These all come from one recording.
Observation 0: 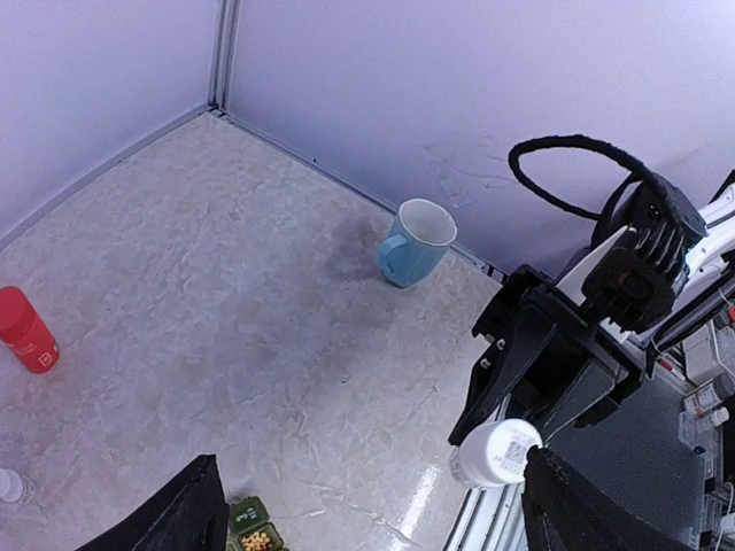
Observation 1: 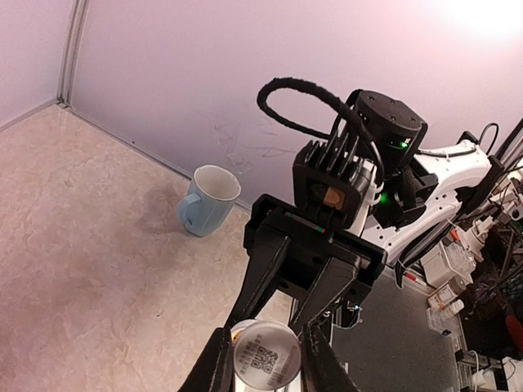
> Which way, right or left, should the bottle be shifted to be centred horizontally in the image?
left
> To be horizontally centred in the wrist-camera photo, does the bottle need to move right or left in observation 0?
right
